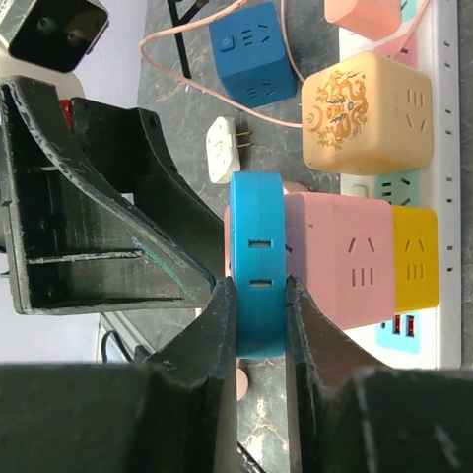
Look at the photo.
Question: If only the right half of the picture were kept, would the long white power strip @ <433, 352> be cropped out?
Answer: no

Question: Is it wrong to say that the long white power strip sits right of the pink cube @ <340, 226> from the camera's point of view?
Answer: no

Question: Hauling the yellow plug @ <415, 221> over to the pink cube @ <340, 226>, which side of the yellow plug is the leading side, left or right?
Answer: left

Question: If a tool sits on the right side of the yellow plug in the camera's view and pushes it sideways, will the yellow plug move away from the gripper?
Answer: no

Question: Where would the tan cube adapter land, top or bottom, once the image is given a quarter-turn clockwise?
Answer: bottom

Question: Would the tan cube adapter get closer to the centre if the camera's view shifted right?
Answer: yes

